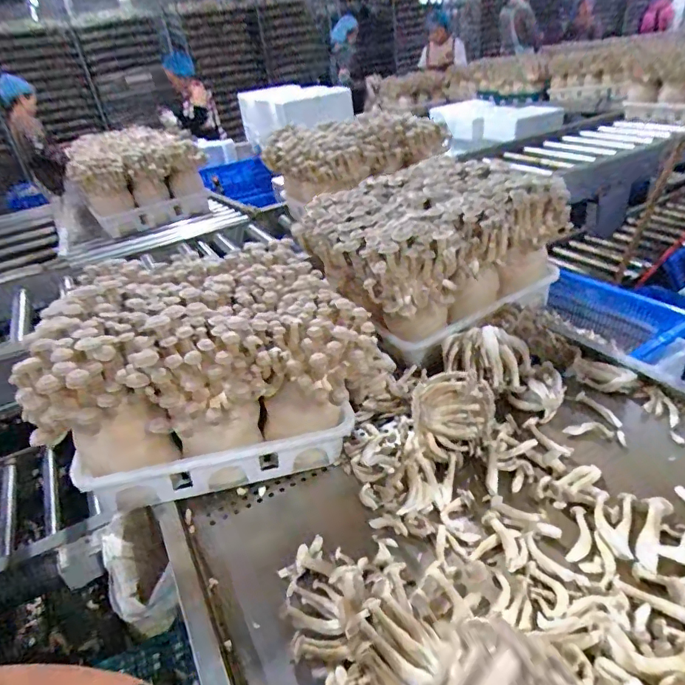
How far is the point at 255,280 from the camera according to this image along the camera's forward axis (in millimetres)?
884

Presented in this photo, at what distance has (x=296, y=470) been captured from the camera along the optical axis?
0.853 meters

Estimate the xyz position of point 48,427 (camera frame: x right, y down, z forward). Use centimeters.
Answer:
(-40.4, 11.7, 67.3)

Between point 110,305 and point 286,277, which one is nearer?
point 110,305

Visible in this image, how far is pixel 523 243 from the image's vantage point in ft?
3.497

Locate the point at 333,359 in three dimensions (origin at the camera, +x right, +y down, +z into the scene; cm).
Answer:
(-1.4, 2.5, 72.1)

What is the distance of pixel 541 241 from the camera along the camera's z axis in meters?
1.078

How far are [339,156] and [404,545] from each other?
42.64 inches

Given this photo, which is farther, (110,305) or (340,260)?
(340,260)

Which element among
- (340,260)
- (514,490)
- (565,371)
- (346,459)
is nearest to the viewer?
(514,490)

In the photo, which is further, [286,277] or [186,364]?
[286,277]

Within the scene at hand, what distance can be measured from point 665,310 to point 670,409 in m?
0.718

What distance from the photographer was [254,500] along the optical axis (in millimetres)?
828

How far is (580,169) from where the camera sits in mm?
1937

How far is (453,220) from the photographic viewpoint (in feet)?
3.144

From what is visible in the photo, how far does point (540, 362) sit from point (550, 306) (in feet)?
2.739

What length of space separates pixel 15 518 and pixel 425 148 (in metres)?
2.171

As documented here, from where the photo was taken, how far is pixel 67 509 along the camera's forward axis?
219.0cm

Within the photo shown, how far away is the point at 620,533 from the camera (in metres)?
0.663

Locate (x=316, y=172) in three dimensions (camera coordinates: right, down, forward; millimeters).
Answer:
(-78, -505, 1451)

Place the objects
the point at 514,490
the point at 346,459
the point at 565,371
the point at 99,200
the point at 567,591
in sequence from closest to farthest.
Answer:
1. the point at 567,591
2. the point at 514,490
3. the point at 346,459
4. the point at 565,371
5. the point at 99,200

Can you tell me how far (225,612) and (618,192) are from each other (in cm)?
214.1

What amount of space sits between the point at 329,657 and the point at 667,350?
1287 mm
